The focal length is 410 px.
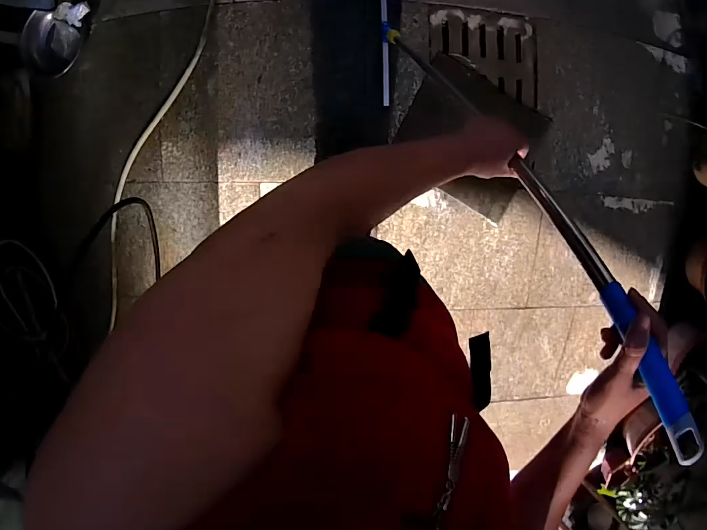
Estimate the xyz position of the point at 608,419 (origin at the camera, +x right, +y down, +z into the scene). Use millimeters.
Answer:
(233, 144, 301)

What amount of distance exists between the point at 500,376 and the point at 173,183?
1496 mm

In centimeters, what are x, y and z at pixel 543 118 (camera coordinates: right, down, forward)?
(67.9, -48.2, 126.2)

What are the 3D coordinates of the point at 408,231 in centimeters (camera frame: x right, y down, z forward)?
(18.9, -11.1, 140.0)

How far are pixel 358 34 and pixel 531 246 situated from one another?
964mm

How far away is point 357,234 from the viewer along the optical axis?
510 millimetres

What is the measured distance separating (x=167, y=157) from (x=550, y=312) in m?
1.581

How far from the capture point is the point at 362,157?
37.5 cm

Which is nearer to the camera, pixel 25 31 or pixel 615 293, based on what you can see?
pixel 615 293

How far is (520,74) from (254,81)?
90.2 centimetres

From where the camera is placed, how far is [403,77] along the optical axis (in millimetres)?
1209

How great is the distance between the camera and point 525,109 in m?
1.261

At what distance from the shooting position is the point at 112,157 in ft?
4.103

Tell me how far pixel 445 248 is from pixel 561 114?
64.7cm

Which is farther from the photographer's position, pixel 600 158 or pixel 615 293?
pixel 600 158

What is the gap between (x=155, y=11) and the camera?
43.66 inches

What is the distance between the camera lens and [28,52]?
3.366 feet

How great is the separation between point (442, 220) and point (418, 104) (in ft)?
1.301

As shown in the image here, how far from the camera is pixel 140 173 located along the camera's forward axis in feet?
4.199

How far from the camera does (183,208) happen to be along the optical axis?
4.362 ft
